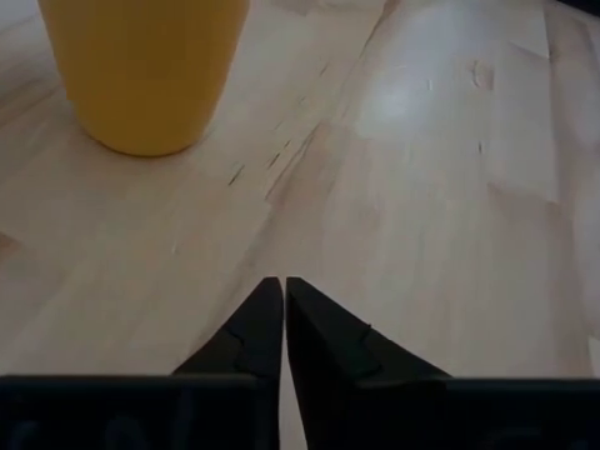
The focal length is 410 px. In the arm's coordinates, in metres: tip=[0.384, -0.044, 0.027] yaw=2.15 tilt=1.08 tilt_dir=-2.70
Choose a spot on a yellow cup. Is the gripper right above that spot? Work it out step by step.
Yellow cup: at (144, 50)
Spot straight below the gripper: (255, 349)
Gap right in the picture: about -0.050 m
Gap up in the picture: about 0.070 m
Picture right, in the arm's axes = (cos(yaw), sin(yaw)) = (cos(2.15), sin(2.15)) = (-0.547, 0.837)
Picture up, in the arm's axes = (-sin(yaw), cos(yaw)) = (-0.837, -0.547)
Move = gap right * picture right + gap up * picture up = -0.050 * (-0.547, 0.837) + 0.070 * (-0.837, -0.547) = (-0.031, -0.080) m
Target = tip + move = (0.384, -0.044) + (-0.031, -0.080) = (0.353, -0.124) m
Distance to move = sqrt((-0.031)^2 + (-0.080)^2) = 0.086 m
Lined up (within 0.02 m)? 0.086 >= 0.02, so no
